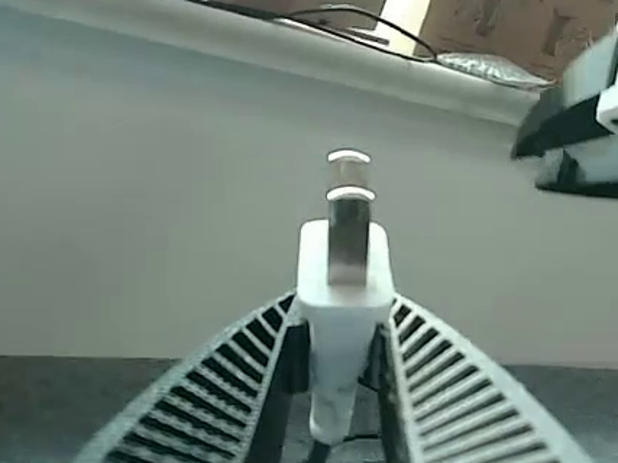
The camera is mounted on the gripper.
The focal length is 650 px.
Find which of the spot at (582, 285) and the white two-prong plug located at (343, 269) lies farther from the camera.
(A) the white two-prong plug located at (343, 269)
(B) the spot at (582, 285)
(B) the spot at (582, 285)
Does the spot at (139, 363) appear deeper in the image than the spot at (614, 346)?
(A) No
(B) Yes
(A) No
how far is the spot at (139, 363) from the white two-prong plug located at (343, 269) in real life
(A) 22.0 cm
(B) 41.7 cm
(B) 41.7 cm
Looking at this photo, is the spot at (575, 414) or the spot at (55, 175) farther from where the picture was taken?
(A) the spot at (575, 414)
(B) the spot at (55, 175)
(A) the spot at (575, 414)
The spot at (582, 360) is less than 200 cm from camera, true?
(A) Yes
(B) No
(A) Yes
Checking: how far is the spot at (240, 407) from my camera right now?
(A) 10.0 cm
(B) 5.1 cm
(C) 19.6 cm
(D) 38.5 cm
(A) 10.0 cm
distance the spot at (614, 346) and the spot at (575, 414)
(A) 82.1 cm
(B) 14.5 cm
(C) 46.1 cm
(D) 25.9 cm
(B) 14.5 cm
